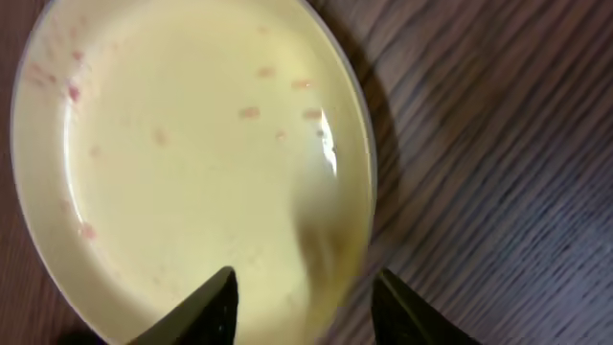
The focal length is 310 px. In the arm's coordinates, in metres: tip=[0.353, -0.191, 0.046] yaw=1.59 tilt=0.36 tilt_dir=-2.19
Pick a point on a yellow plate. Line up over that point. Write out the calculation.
Yellow plate: at (172, 172)
Where the gripper would land: (332, 232)
Offset right in the image ≈ -0.083 m
Offset up in the image ≈ 0.020 m
Image right, in the arm's axes = (cos(yaw), sin(yaw)) = (cos(1.59), sin(1.59)) = (-0.019, 1.000)
Image up, in the arm's axes = (-sin(yaw), cos(yaw)) = (-1.000, -0.019)
Move = offset right × image right + offset up × image up = -0.083 × (-0.019, 1.000) + 0.020 × (-1.000, -0.019) = (-0.018, -0.083) m
Target = tip + move = (0.353, -0.191) + (-0.018, -0.083) = (0.335, -0.274) m
Length of the move = √((-0.018)² + (-0.083)²) = 0.085 m
Lined up to begin with (within 0.02 m)? 0.085 ≥ 0.02, so no
